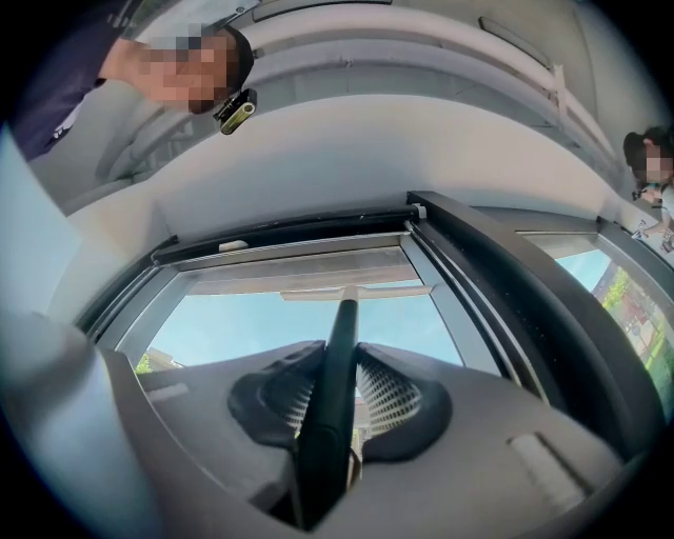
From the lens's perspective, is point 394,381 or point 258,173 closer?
point 394,381

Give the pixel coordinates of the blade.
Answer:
(354, 295)

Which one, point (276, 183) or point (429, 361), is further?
point (276, 183)

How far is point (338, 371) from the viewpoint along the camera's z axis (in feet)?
0.307

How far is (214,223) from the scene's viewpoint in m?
0.402

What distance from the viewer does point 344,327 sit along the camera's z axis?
11.9 cm

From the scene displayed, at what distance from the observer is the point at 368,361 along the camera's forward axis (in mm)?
91

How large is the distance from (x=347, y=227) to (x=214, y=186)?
385mm

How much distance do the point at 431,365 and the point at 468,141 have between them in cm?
49.2

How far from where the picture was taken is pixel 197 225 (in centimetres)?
40.3

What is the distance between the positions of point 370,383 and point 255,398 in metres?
0.070

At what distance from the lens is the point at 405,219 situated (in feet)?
0.907

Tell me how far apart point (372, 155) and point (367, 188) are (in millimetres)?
78

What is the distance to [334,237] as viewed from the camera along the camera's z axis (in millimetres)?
291

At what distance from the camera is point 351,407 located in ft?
0.246

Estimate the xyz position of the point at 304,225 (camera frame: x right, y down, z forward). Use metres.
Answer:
(-0.063, -0.081, 0.283)

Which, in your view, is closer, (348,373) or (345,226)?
(348,373)

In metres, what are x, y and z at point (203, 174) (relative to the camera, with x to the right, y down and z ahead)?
(-0.364, -0.258, 0.317)

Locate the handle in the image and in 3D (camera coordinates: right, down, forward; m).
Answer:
(334, 368), at (-0.003, 0.064, 0.095)
